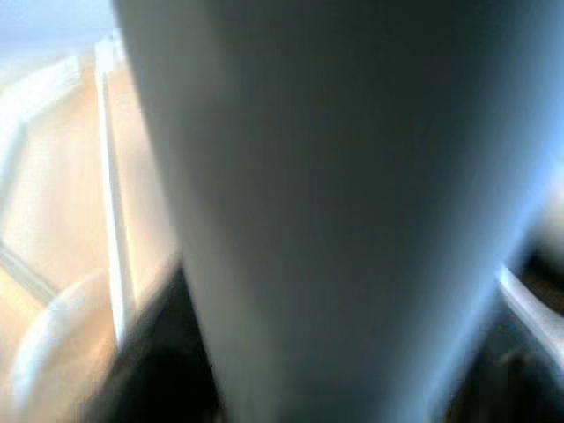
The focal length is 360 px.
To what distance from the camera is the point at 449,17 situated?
0.137 feet

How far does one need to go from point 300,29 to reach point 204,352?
0.056 metres

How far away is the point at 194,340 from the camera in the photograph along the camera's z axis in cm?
6.4

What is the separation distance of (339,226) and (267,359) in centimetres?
2.9

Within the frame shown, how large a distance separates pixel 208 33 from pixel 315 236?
0.107ft

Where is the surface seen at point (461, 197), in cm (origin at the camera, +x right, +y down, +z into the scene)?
(2.6, -0.1, 5.1)

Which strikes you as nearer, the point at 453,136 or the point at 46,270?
the point at 453,136

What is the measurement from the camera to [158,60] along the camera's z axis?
0.179ft

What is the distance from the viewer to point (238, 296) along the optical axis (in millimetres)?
62

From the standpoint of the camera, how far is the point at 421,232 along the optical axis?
0.053 m

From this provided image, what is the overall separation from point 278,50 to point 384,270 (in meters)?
0.035

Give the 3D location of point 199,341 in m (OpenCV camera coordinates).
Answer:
(-0.015, 0.025, 0.065)

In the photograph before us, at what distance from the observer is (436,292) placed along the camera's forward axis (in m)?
0.058

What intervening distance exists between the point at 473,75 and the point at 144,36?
4.6 centimetres

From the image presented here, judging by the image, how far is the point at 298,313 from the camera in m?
0.060

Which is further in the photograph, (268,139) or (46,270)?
(46,270)

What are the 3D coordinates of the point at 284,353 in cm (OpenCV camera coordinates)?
(0.0, 2.6, 6.3)

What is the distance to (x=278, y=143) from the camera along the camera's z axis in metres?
0.050

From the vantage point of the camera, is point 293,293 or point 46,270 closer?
point 293,293

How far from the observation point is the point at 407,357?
0.206ft
